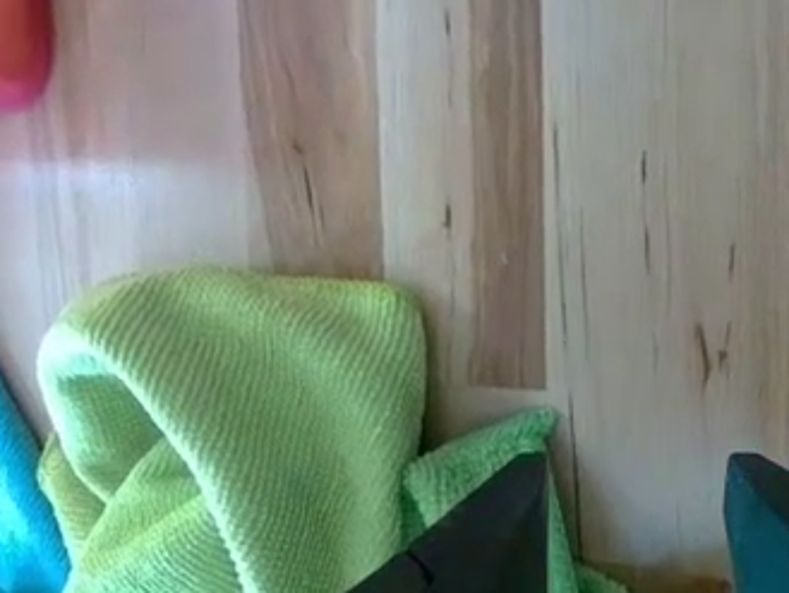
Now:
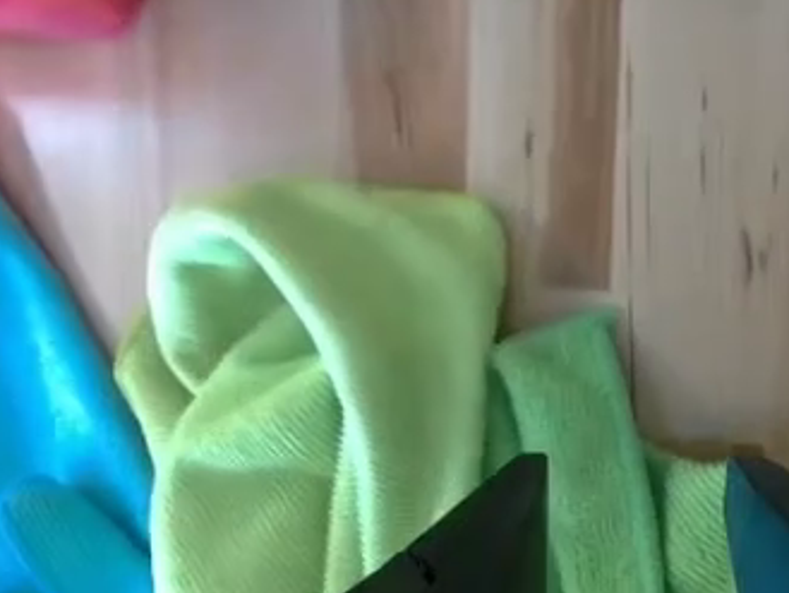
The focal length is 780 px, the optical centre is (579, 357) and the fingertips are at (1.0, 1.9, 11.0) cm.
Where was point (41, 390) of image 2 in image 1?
out of view
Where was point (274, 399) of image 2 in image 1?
[166, 529]
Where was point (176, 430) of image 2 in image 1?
[81, 555]
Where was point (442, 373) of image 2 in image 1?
[347, 497]
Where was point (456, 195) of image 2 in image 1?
[370, 281]
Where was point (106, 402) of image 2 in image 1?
[39, 503]
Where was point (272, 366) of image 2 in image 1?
[176, 482]
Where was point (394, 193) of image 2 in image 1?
[295, 284]
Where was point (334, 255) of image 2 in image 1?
[219, 365]
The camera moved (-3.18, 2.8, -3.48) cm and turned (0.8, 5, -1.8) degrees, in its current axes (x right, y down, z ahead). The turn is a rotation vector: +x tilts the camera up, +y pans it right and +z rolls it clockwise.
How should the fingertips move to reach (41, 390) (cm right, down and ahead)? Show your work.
Match in image 1: out of view, so can't triangulate
Depth by eye ≈ 26.8 cm
Right of the camera ≈ -18.7 cm
Down from the camera ≈ 1.1 cm
Offset = (right, down, depth) − fingertips = (-18.7, 1.1, 26.8) − (1.0, 1.9, 11.0) = (-19.7, -0.8, 15.8) cm
If I closed now, would that point be between the fingertips? no
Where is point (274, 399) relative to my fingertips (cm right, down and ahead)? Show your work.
Match in image 1: (166, 529)
Lens distortion: small
With the camera's turn undone = (166, 529) rotated by (-0.8, -5, 1.8) degrees = (67, 535)
Disparity in x = 67 − 274 = -207 px
Pixels from centre = 67 − 579 = -512 px
Depth = (focal length × move right − pixels from centre × move ahead) ÷ disparity = (780 × (-3.18) − (-512) × (-3.48)) ÷ (-207) = (-2480.4 − 1781.76) ÷ (-207) = -4262.16 ÷ (-207) = 20.6 cm
Right of the camera = (x − centre x) × depth ÷ focal length = (274 − 579) × 20.6 ÷ 780 = -8.1 cm
Down from the camera = (y − centre y) × depth ÷ focal length = (399 − 357) × 20.6 ÷ 780 = 1.1 cm
Offset = (right, down, depth) − fingertips = (-8.1, 1.1, 20.6) − (1.0, 1.9, 11.0) = (-9.1, -0.8, 9.6) cm
If I closed now, would that point be between the fingertips? no
